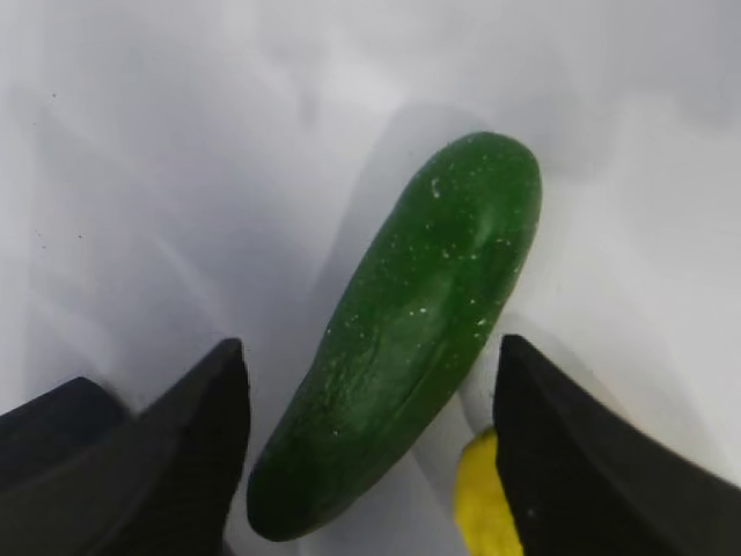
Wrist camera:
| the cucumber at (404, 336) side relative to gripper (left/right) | right |
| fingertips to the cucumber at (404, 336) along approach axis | 25 millimeters |
